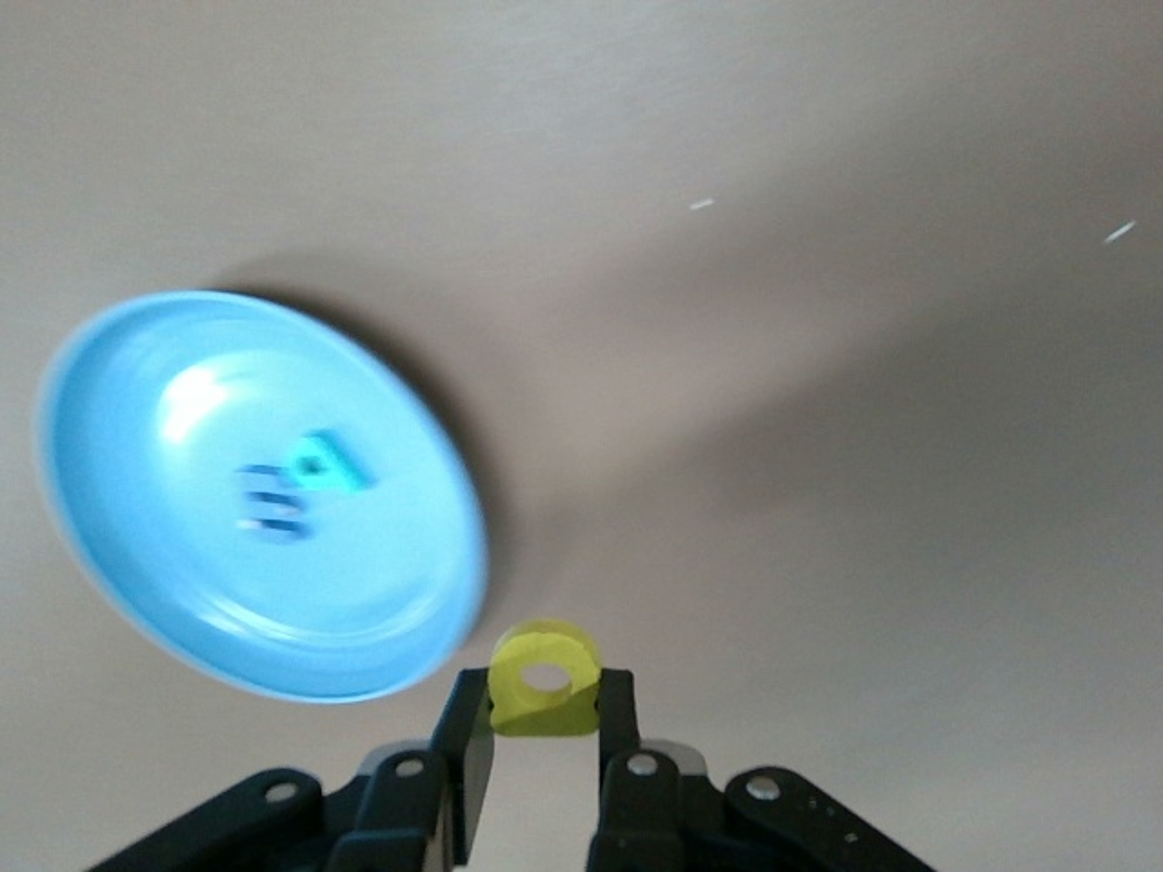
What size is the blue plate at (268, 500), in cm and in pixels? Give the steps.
Real size ≈ 19.8 cm
Opposite edges: (57, 359), (468, 634)
Size in the image = √((468 - 57)² + (634 - 359)²) = 495 px
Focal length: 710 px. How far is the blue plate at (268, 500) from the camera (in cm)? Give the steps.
Distance = focal length × real size / size in the image = 710 × 19.8 / 495 = 28.4 cm
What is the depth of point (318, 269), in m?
0.271
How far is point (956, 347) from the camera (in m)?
0.241
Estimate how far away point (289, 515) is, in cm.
31.4
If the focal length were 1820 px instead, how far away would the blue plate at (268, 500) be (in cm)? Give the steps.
Distance = focal length × real size / size in the image = 1820 × 19.8 / 495 = 72.8 cm
